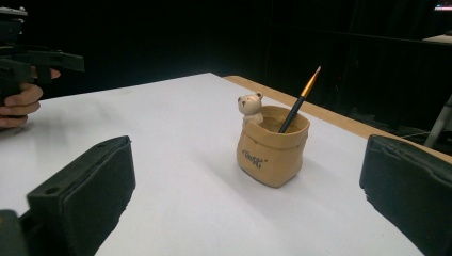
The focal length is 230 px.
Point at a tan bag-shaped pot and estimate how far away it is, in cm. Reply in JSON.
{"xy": [269, 149], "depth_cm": 25.7}
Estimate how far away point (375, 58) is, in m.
1.834
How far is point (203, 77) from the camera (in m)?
0.695
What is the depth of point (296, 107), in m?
0.283
